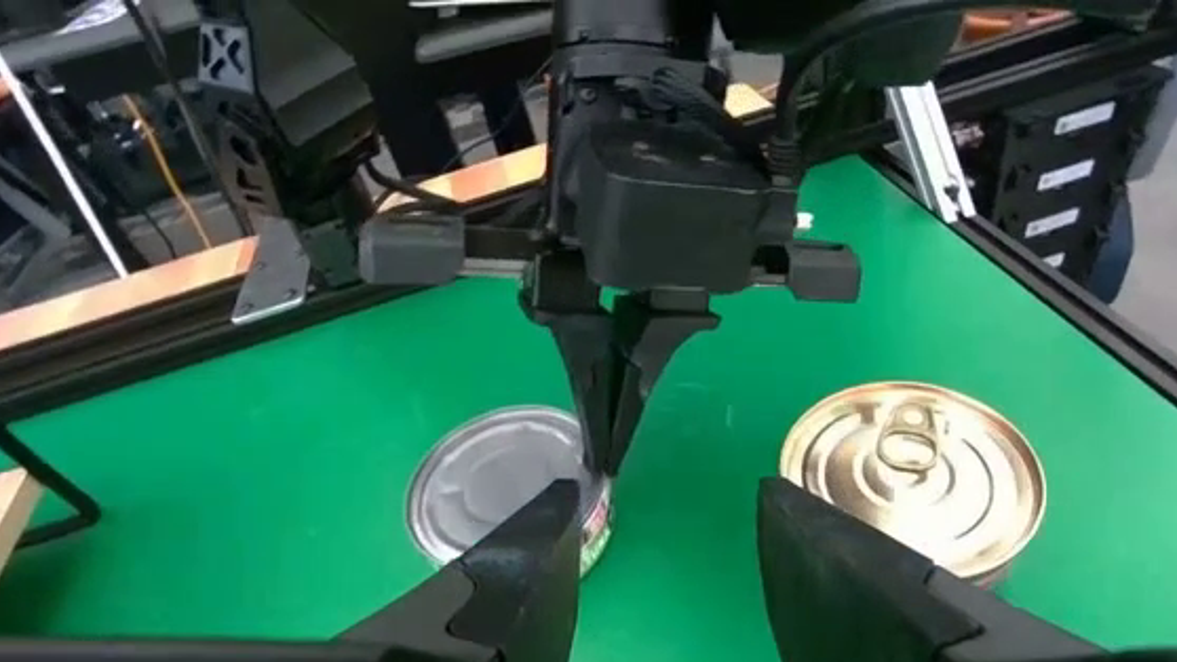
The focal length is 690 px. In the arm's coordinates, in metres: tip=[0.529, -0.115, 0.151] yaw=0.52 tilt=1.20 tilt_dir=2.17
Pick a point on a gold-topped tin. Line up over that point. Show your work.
Gold-topped tin: pixel (899, 450)
Spot straight below the gripper: below the picture
Error right in the picture ≈ 0.069 m
Error up in the picture ≈ 0.095 m
Picture right, in the arm's axes = (cos(yaw), sin(yaw)) = (cos(0.52), sin(0.52)) = (0.868, 0.497)
Picture up, in the arm's axes = (-sin(yaw), cos(yaw)) = (-0.497, 0.868)
Move = error right × picture right + error up × picture up = 0.069 × (0.868, 0.497) + 0.095 × (-0.497, 0.868) = (0.013, 0.117) m
New position = tip + move = (0.529, -0.115) + (0.013, 0.117) = (0.542, 0.002) m
Distance to move = √(0.013² + 0.117²) = 0.118 m
Lined up before moving (within 0.02 m)? 0.118 ≥ 0.02, so no
